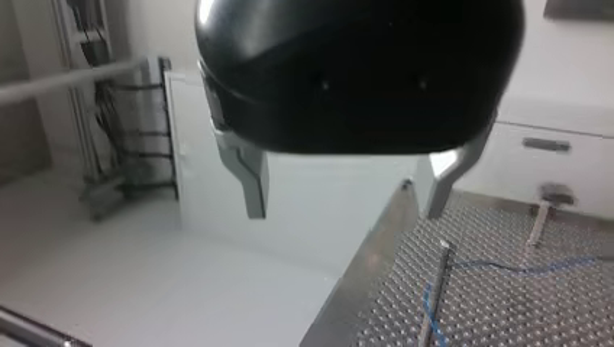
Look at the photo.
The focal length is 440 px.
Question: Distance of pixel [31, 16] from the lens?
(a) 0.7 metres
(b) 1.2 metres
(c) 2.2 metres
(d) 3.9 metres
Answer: (c) 2.2 metres

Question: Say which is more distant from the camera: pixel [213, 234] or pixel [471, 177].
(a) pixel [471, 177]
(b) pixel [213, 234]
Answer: (b) pixel [213, 234]

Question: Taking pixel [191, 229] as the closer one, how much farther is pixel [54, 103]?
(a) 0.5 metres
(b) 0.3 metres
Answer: (a) 0.5 metres

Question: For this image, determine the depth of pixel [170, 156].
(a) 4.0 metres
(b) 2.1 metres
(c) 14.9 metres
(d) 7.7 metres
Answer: (b) 2.1 metres

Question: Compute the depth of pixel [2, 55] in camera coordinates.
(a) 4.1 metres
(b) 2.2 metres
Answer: (b) 2.2 metres

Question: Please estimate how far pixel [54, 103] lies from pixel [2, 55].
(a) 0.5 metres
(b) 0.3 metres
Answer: (b) 0.3 metres

